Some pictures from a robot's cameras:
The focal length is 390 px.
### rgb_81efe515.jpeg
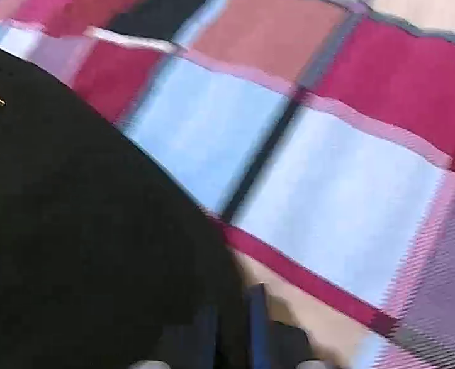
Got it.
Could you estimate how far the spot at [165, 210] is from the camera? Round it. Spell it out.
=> fourteen centimetres
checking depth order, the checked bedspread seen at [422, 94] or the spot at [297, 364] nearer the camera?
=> the spot at [297, 364]
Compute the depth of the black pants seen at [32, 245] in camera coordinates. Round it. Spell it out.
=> fifteen centimetres
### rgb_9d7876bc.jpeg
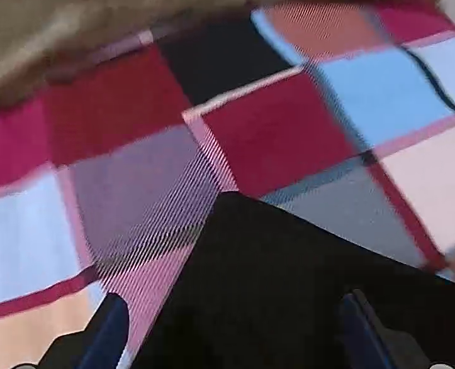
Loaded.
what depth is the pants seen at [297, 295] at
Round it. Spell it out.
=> fifteen centimetres
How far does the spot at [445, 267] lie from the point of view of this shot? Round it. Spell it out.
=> sixteen centimetres
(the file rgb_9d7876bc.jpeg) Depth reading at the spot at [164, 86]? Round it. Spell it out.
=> twenty-one centimetres
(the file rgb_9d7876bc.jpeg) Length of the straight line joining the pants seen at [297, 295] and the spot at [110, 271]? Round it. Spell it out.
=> eight centimetres
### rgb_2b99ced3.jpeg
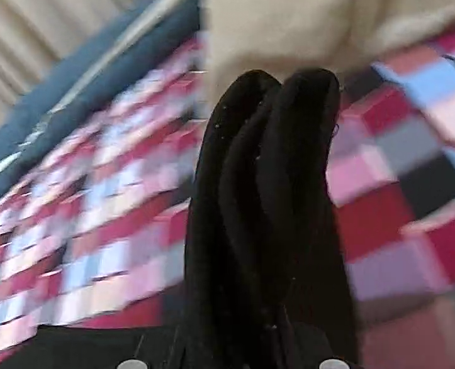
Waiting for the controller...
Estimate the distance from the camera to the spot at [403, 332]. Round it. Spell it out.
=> twenty-three centimetres
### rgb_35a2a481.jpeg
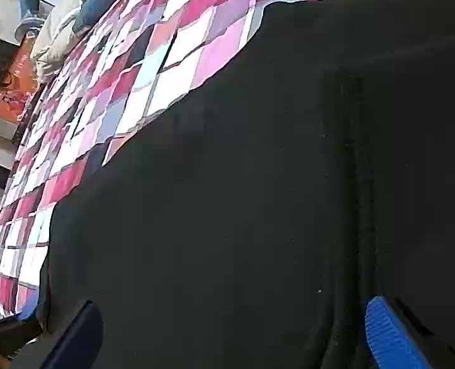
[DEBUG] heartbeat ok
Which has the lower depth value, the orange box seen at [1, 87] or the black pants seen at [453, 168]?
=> the black pants
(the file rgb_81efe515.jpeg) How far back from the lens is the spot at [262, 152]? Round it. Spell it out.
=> fifteen centimetres
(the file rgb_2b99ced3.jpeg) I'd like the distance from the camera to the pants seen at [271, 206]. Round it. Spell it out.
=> ten centimetres
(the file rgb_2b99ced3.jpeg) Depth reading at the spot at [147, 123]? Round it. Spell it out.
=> seventy-five centimetres
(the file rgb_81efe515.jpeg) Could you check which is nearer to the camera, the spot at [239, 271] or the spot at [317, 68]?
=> the spot at [239, 271]
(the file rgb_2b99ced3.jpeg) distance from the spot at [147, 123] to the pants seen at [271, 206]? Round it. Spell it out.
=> sixty-eight centimetres
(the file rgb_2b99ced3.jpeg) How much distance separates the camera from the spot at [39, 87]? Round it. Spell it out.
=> one hundred thirteen centimetres
